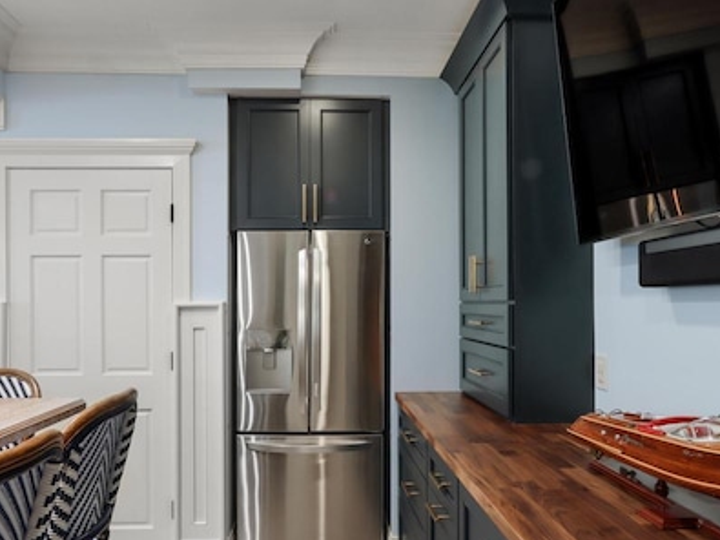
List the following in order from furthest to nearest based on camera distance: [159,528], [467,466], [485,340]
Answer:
[159,528] → [485,340] → [467,466]

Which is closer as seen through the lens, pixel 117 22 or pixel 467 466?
pixel 467 466

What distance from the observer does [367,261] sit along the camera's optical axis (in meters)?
2.90

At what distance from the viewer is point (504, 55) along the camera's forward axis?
6.98 feet

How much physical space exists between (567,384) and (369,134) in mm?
1540

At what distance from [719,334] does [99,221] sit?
256 centimetres

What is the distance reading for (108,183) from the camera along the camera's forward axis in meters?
2.90

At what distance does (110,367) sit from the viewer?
287 cm

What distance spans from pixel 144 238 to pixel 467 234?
1.50 m

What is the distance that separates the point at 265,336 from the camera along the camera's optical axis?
2.87 meters

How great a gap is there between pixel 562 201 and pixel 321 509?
1.75 metres

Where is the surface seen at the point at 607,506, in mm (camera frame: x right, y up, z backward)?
(483, -461, -1186)

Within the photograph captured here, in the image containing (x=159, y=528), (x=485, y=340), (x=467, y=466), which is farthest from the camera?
(x=159, y=528)

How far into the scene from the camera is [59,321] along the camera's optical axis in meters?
2.87

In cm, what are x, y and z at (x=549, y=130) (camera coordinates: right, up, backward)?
(63, 46, -209)

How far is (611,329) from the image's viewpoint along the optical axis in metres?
1.95

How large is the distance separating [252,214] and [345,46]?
891mm

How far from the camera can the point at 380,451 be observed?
9.40 feet

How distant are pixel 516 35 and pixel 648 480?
1465mm

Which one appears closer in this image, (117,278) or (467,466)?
(467,466)

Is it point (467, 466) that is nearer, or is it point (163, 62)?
point (467, 466)

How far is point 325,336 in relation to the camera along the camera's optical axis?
9.42ft

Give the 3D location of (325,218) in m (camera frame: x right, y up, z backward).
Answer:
(-0.17, 0.24, -2.94)
